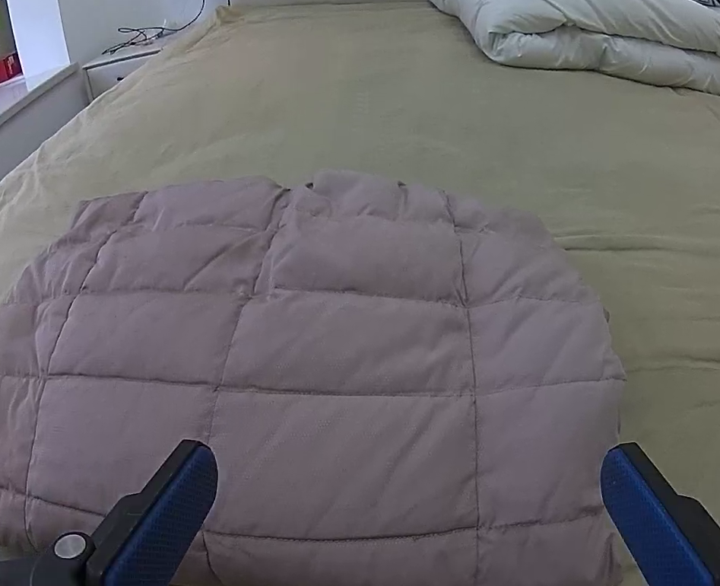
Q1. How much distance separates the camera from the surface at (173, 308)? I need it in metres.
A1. Approximately 0.329 metres.

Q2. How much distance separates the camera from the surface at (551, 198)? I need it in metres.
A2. Approximately 0.558 metres.

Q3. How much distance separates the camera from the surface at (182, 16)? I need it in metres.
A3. Approximately 1.950 metres.

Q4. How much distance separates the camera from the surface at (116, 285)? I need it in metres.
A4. Approximately 0.352 metres.

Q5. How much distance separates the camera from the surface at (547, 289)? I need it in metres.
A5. Approximately 0.338 metres.

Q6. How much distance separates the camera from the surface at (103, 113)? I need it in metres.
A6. Approximately 0.898 metres.

